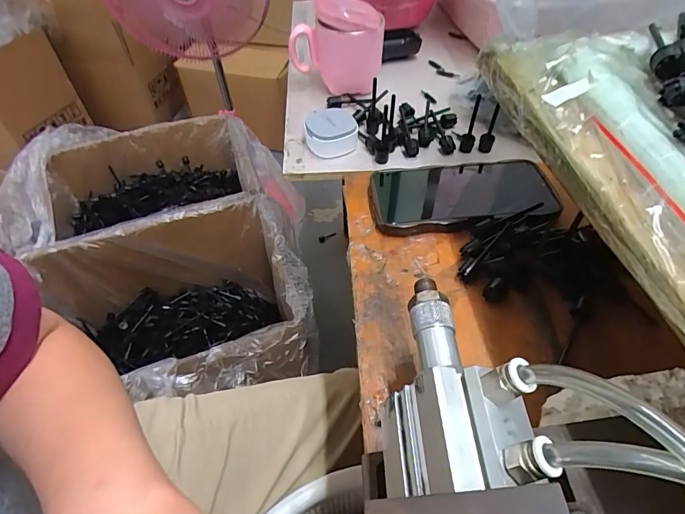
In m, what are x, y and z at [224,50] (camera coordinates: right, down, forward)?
(-0.308, -0.538, 1.065)

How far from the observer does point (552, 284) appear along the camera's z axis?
1.047 feet

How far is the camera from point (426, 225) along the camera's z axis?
357 millimetres

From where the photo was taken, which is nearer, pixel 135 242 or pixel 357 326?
pixel 357 326

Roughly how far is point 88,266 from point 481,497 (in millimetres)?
810

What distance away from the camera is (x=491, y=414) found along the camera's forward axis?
174mm

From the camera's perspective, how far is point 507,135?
18.38 inches

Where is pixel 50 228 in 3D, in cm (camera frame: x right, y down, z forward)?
(-52.3, -5.1, 73.4)

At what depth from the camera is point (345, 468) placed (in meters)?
0.408

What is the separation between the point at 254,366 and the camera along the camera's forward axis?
57.3cm

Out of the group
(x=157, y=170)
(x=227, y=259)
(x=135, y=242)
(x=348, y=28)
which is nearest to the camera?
(x=348, y=28)

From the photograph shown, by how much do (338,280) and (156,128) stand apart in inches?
25.04

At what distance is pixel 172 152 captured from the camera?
3.306ft

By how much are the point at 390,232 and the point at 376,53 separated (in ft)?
0.861

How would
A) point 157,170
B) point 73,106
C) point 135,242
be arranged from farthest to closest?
point 73,106 → point 157,170 → point 135,242

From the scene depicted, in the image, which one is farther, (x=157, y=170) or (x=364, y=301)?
(x=157, y=170)

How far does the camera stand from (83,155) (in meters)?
0.954

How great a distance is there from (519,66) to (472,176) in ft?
0.835

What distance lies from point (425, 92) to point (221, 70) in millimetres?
745

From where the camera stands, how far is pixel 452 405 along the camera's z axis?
0.572 ft

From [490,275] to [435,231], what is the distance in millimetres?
63

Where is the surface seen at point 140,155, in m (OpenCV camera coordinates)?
(-0.487, -0.246, 0.988)

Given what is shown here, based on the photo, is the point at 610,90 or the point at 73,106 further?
the point at 73,106
